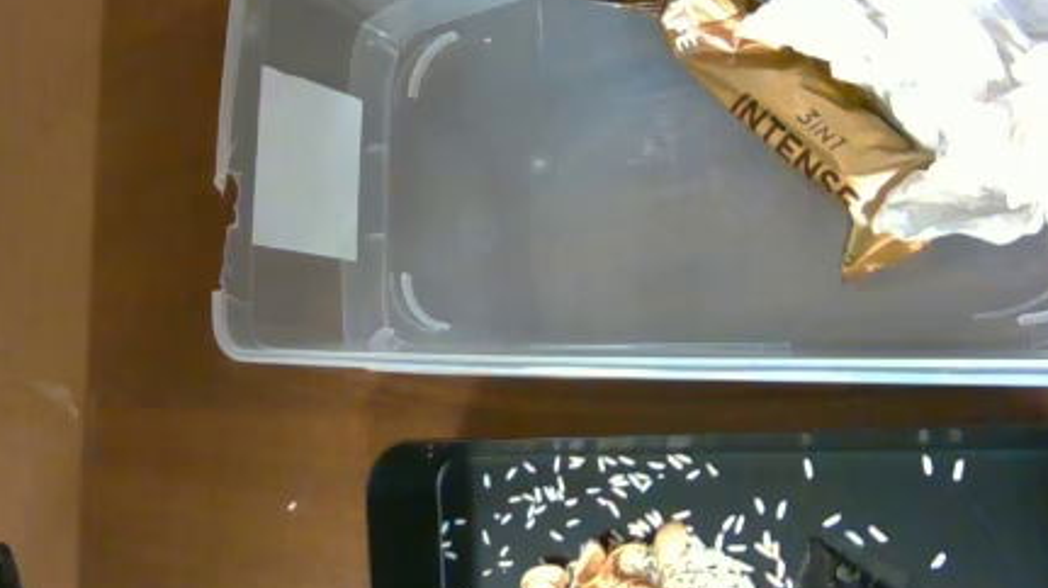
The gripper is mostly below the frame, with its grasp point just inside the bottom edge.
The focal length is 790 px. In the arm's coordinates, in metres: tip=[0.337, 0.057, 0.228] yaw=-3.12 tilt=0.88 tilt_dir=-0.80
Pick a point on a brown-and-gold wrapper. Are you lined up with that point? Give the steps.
Brown-and-gold wrapper: pixel (779, 95)
Spot straight below the gripper: (835, 478)
Error right in the image ≈ -0.003 m
Error up in the image ≈ 0.128 m
Image right, in the arm's axes = (cos(yaw), sin(yaw)) = (cos(-3.12), sin(-3.12)) = (-1.000, -0.022)
Image up, in the arm's axes = (-sin(yaw), cos(yaw)) = (0.022, -1.000)
Move = error right · image right + error up · image up = -0.003 · (-1.000, -0.022) + 0.128 · (0.022, -1.000) = (0.006, -0.128) m
Goal = tip + move = (0.337, 0.057) + (0.006, -0.128) = (0.343, -0.071) m
Length of the move = √(0.006² + (-0.128)²) = 0.128 m
Lined up (within 0.02 m)? 0.128 ≥ 0.02, so no
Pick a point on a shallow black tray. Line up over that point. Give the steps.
Shallow black tray: pixel (438, 521)
Spot straight below the gripper: (835, 478)
Error right in the image ≈ -0.170 m
Error up in the image ≈ -0.027 m
Image right, in the arm's axes = (cos(yaw), sin(yaw)) = (cos(-3.12), sin(-3.12)) = (-1.000, -0.022)
Image up, in the arm's axes = (-sin(yaw), cos(yaw)) = (0.022, -1.000)
Move = error right · image right + error up · image up = -0.170 · (-1.000, -0.022) + (-0.027) · (0.022, -1.000) = (0.169, 0.031) m
Goal = tip + move = (0.337, 0.057) + (0.169, 0.031) = (0.506, 0.088) m
Length of the move = √(0.169² + 0.031²) = 0.172 m
Lined up to begin with (within 0.02 m)? 0.172 ≥ 0.02, so no
